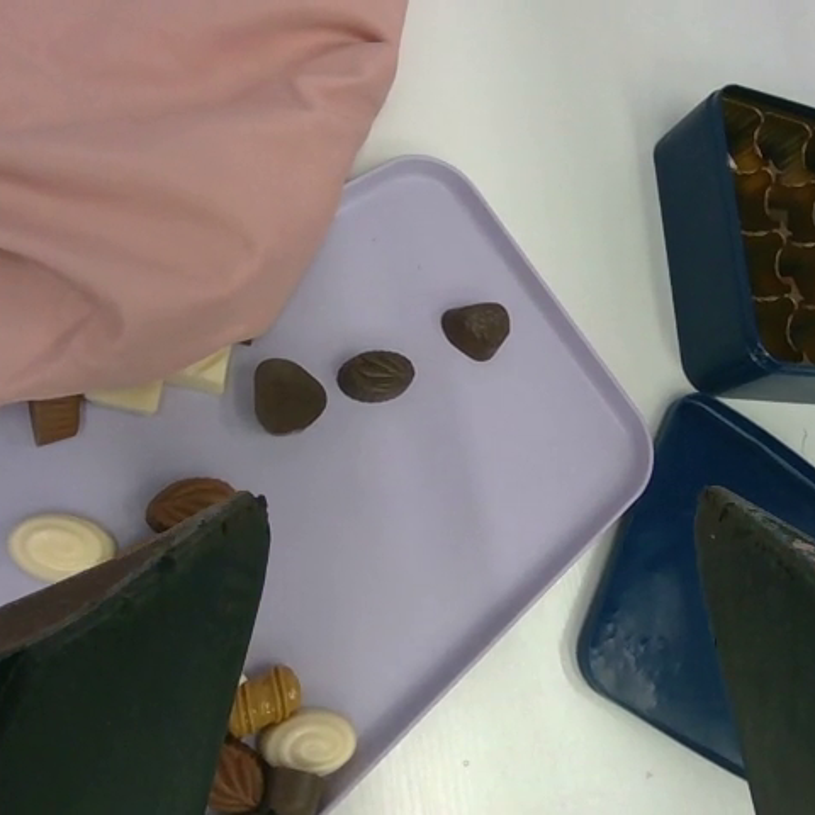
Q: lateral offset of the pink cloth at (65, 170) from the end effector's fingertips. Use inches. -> Left by 5.7 inches.
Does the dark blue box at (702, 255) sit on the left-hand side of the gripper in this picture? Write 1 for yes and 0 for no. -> 0
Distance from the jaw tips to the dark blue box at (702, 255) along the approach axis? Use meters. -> 0.266 meters.
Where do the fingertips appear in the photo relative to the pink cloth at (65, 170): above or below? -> Below.
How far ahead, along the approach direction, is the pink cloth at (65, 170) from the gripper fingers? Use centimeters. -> 14.8 centimeters.
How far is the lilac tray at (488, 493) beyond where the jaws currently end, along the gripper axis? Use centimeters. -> 12.3 centimeters.
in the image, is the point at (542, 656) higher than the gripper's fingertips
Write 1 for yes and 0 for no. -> 0.
